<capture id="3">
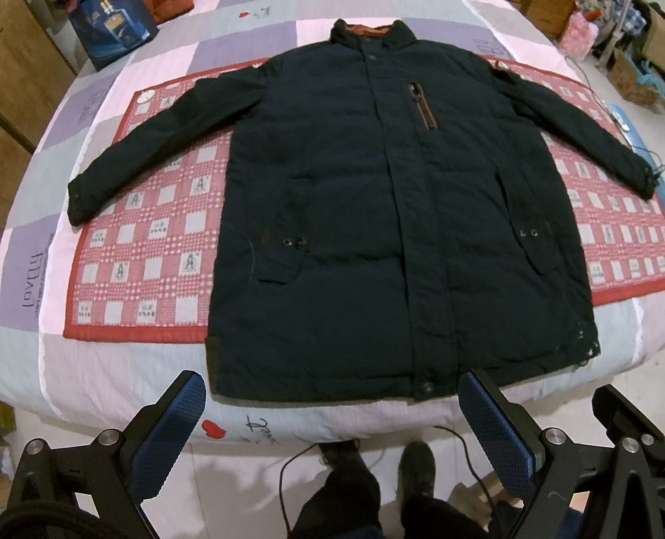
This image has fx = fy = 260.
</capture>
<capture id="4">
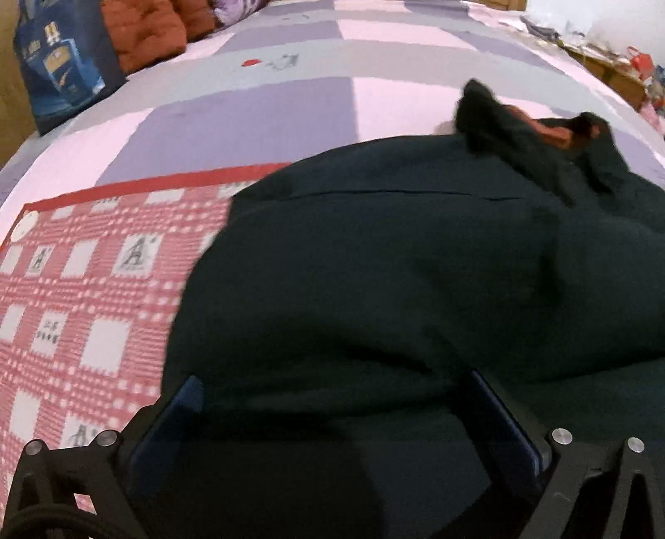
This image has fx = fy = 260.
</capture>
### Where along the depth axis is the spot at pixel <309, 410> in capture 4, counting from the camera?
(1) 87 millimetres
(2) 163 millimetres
(1)

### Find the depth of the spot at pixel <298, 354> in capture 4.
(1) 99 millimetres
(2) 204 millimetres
(1)

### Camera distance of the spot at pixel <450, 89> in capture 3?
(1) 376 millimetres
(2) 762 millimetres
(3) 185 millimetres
(1)

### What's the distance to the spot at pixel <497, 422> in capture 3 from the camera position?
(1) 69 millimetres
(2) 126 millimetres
(1)

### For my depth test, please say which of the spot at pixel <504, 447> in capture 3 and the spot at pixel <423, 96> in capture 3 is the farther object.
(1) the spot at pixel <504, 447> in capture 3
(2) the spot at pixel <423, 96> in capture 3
(2)

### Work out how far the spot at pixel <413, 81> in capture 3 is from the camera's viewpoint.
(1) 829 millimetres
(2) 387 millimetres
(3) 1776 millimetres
(2)

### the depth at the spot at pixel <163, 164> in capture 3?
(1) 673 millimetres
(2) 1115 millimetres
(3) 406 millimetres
(3)

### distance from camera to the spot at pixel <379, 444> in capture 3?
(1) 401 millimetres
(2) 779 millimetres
(2)

